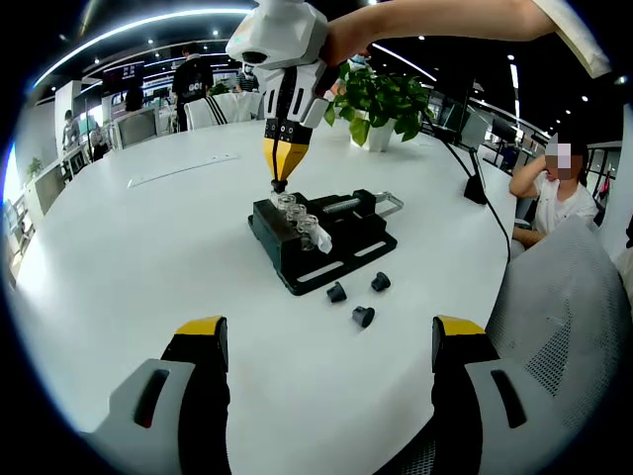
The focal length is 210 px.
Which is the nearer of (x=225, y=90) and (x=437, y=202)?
(x=437, y=202)

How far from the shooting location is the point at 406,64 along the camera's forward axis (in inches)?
147.87

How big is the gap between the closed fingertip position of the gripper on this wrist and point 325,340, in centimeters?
4.9

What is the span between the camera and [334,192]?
0.37 m

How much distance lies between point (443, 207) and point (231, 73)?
6.04m

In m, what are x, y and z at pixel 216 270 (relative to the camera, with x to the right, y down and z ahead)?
(-0.115, 0.043, 0.195)

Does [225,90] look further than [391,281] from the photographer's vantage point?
Yes

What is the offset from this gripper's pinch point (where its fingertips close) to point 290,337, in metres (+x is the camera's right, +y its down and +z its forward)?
(-0.032, 0.029, 0.036)

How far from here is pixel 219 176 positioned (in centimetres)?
38.0

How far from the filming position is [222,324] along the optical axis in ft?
0.30

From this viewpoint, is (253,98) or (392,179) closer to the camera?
(392,179)

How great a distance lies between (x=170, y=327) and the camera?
0.13 m

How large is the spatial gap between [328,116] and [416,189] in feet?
1.23

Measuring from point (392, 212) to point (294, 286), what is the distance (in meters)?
0.22

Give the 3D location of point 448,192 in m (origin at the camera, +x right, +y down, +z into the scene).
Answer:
(0.317, -0.097, 0.466)

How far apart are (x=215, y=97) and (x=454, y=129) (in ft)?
5.97

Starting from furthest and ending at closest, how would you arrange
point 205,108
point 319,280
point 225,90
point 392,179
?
point 225,90
point 205,108
point 392,179
point 319,280

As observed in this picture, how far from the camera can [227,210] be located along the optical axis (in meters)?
0.29

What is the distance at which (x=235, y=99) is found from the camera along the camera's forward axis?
0.89 metres

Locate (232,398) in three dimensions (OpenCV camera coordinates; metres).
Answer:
(-0.066, 0.119, 0.101)

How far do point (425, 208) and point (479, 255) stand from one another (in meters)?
0.14

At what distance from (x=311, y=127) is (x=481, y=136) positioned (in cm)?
612.4

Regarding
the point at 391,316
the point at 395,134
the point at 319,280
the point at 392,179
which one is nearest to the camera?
the point at 391,316

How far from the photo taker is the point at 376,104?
538 mm

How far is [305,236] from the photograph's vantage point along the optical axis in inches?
7.76

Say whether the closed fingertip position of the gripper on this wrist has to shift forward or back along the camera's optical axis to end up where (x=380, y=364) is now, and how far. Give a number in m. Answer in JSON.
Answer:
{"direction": "forward", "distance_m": 0.022}

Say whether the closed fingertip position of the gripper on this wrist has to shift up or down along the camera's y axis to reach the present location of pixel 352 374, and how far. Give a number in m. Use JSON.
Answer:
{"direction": "down", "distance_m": 0.051}
